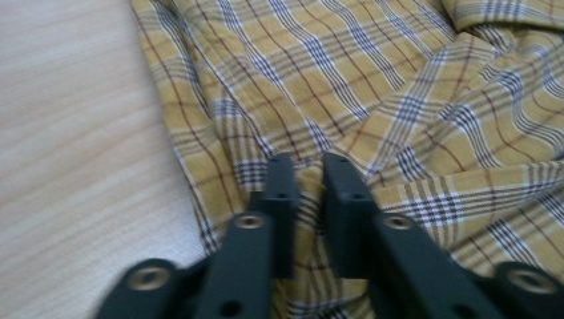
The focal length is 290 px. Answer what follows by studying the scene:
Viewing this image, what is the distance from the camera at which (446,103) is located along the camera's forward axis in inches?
5.72

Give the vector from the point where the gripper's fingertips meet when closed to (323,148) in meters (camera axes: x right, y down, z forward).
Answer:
(0.008, -0.012, 0.010)

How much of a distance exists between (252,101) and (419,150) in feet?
0.249

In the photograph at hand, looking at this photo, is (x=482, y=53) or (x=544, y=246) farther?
(x=482, y=53)

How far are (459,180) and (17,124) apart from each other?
0.658ft

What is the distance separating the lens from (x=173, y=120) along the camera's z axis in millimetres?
127

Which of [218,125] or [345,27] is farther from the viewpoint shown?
[345,27]

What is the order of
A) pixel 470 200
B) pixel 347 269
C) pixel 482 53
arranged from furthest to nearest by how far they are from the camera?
pixel 482 53 → pixel 470 200 → pixel 347 269

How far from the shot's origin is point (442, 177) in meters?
0.105

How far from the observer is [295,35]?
174 mm

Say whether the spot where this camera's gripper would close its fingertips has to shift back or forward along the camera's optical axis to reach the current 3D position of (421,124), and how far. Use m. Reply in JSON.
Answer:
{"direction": "forward", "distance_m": 0.020}

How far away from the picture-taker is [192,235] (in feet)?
0.361

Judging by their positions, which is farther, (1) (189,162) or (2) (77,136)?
(2) (77,136)

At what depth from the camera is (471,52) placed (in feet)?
0.559

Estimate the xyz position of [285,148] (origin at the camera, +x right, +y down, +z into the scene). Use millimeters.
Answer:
(1, -5, 118)

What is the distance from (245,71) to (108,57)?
88 mm

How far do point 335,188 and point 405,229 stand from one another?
0.022m

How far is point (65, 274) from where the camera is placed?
11.0 cm

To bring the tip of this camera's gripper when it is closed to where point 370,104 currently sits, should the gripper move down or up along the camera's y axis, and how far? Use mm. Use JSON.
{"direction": "up", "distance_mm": 36}

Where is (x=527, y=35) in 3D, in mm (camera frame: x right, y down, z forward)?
(151, -77, 177)

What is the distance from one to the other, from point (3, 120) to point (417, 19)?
245 millimetres

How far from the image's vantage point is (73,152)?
0.445ft

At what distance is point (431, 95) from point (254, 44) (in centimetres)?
10.1

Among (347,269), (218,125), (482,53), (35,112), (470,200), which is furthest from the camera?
(482,53)

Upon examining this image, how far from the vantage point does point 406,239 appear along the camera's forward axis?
0.063 meters

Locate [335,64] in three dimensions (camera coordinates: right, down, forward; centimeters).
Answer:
(3.1, -5.4, 16.5)

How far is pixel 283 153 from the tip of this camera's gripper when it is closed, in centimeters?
1.6
